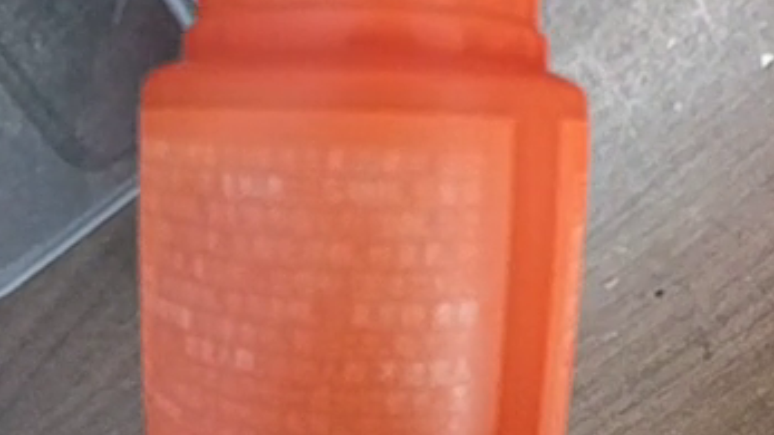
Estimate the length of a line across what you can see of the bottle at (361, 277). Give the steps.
Real size ≈ 4.5 cm
Opposite edges: (141, 277), (578, 277)
Apparent size = 578 − 141 = 437 px
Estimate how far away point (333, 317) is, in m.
0.06
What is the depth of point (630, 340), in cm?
18.0
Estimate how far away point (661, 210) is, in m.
0.17
